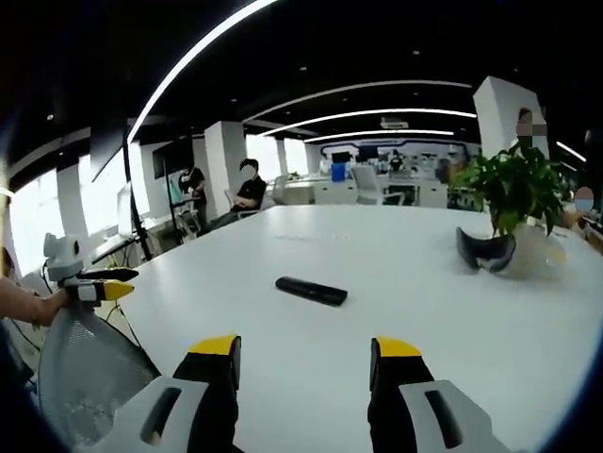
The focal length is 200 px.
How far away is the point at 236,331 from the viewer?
289 millimetres

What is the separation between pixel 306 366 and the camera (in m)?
0.217

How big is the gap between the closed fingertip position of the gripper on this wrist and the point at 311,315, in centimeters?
19.6

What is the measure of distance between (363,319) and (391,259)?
0.224 m

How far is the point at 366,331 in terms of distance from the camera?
0.851 ft

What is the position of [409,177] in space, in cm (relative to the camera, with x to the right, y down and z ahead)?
(161.4, -97.3, 259.4)

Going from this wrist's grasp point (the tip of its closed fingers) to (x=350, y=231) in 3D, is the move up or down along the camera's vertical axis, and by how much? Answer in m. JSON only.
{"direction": "up", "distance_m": 0.092}

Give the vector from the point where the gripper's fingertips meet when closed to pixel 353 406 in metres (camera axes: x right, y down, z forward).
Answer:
(0.043, 0.119, 0.026)

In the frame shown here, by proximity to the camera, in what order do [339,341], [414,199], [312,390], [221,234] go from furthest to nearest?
[414,199] > [221,234] > [339,341] > [312,390]

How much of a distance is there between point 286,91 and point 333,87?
77.2 cm

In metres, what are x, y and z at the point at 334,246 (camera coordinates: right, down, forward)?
(0.091, 0.013, 0.574)

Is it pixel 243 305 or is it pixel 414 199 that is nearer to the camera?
pixel 243 305

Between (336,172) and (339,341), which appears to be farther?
(336,172)

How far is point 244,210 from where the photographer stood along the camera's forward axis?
218.3cm

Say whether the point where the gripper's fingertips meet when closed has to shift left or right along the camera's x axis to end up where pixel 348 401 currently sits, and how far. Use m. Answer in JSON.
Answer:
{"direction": "right", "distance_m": 0.038}

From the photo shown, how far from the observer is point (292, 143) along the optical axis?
497.3 centimetres

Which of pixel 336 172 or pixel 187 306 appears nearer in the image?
pixel 187 306

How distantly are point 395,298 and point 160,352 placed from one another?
1.369 ft

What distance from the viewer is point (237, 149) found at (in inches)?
142.42

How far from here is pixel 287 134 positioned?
4884 mm

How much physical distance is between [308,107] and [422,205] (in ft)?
9.995

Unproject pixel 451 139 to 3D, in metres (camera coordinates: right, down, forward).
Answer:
(4.103, -2.835, 3.785)

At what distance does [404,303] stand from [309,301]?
0.170 meters

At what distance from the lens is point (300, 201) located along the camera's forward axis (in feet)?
10.059

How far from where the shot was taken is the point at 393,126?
4.251 metres

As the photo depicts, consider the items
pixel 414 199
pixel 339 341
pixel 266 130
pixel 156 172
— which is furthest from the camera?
pixel 266 130

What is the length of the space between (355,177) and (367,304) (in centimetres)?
209.8
